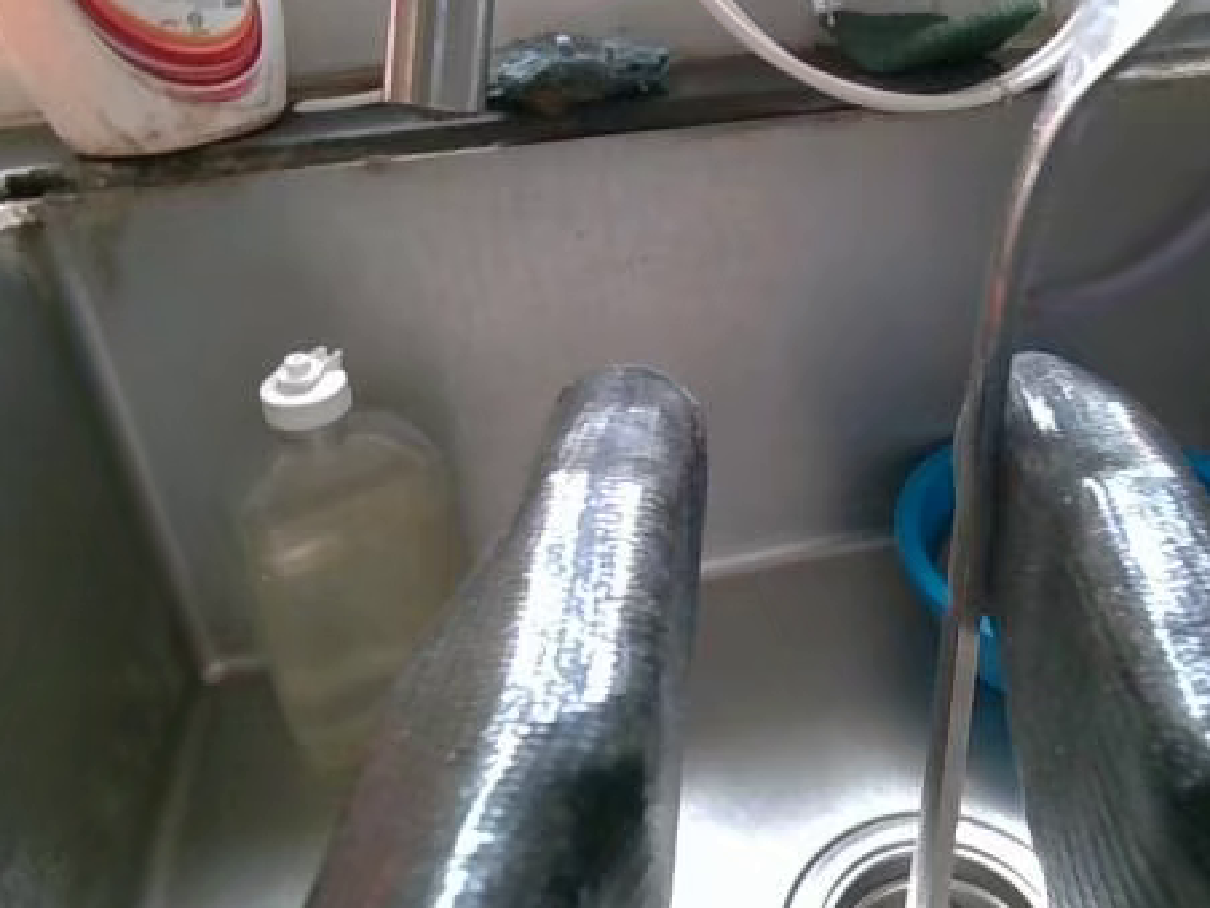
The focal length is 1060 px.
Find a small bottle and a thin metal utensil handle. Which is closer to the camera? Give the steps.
Small bottle: pixel (338, 531), depth: about 37.1 cm
Thin metal utensil handle: pixel (986, 520), depth: about 9.0 cm
Comparison: 9.0 < 37.1
Answer: thin metal utensil handle
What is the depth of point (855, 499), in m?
0.504
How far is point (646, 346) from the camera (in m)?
0.445
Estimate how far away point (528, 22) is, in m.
0.420
